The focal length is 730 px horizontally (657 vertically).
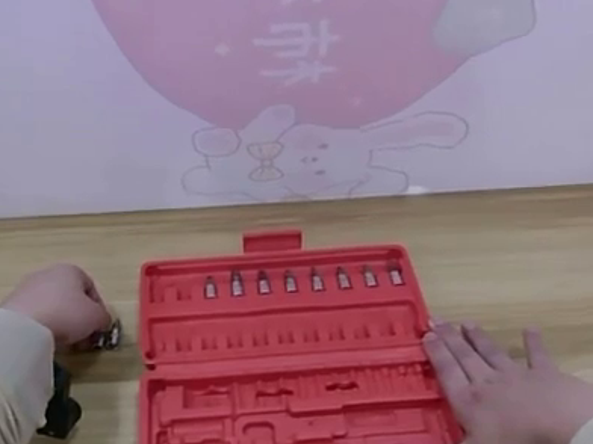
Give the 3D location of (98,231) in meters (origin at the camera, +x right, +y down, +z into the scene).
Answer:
(-0.190, 0.009, 0.704)

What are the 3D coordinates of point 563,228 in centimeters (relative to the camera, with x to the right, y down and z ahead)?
(24.1, 0.8, 69.1)

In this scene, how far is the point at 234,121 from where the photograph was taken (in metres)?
0.620

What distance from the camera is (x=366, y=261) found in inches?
24.94

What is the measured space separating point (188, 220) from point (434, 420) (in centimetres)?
32.1

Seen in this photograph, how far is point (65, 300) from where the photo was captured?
0.495 metres

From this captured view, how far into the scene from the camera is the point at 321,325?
0.580 meters

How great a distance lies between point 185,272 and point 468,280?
0.238 meters

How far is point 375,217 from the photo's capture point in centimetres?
69.9

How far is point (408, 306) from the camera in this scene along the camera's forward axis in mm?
596

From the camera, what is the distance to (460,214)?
2.312 ft

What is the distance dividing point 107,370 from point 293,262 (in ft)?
0.609

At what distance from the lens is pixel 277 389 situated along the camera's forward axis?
531 mm

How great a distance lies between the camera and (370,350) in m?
0.559

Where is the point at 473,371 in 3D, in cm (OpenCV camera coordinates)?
(12.6, 11.8, 51.7)
